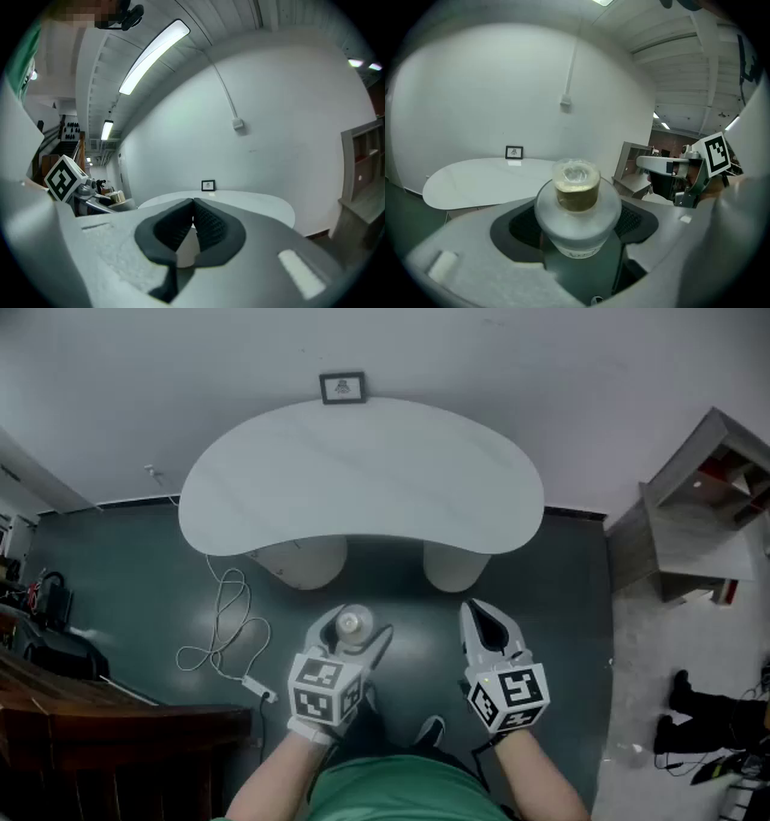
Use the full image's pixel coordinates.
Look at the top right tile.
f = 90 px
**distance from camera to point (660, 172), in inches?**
5.3 inches.

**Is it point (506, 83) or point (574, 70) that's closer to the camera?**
Point (506, 83).

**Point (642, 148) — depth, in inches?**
56.7 inches.

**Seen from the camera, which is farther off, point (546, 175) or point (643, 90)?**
Point (643, 90).

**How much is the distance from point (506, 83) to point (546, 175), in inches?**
33.1 inches.

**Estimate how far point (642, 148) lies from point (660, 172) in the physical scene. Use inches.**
65.1 inches.

